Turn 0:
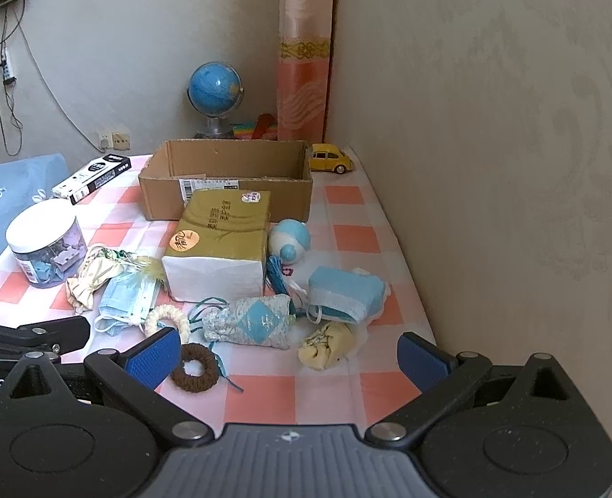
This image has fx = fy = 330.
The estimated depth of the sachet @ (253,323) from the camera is 28.4 cm.
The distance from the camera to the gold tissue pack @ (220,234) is 31.9 cm.
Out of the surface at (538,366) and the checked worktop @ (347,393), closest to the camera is the surface at (538,366).
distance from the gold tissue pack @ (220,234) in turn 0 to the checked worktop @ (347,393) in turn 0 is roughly 18.7 cm
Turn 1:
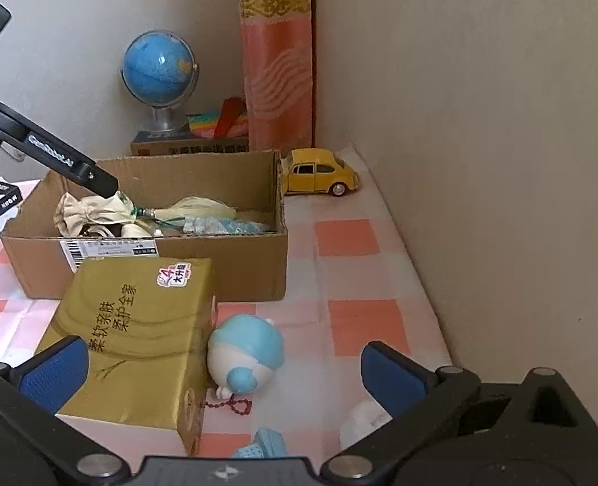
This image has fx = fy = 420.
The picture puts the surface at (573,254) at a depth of 16.7 cm.
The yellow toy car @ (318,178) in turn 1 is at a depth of 45.7 cm.
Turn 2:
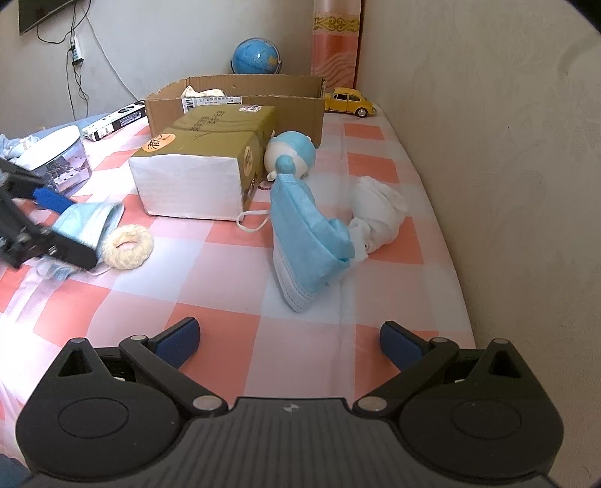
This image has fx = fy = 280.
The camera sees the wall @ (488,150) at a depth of 15.8 cm.
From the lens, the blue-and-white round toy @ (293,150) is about 23.3 cm away.
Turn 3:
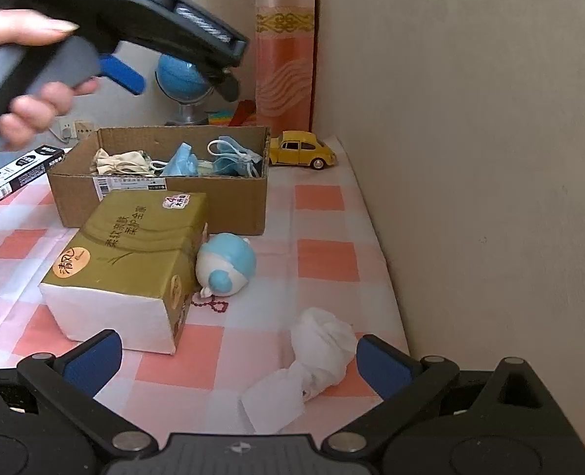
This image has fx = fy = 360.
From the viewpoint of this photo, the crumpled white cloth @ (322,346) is 21.4 cm away.
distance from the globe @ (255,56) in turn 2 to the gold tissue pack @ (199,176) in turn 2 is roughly 101.3 cm
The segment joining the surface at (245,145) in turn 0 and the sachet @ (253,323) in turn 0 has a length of 32.1 cm.
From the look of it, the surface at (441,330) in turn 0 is 31.7 cm from the camera.
